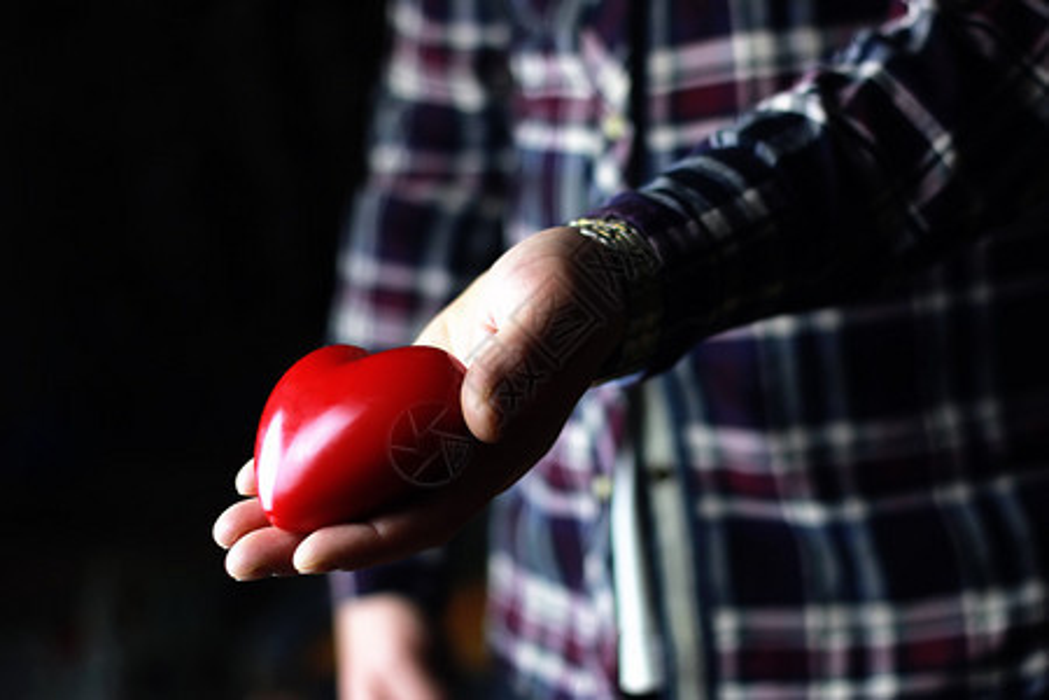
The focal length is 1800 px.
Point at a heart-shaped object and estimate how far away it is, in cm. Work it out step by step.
Position in the image: (357, 435)
Edges: (257, 484), (460, 383)
Span in pixels = sqrt((460 - 257)**2 + (484 - 383)**2) = 227 px
Real span ~ 8.0 cm
Depth = focal length * real span / span in pixels = 1800 * 8.0 / 227 = 63.4 cm
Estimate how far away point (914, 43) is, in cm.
75.9
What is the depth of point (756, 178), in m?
0.712
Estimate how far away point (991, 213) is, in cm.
76.0
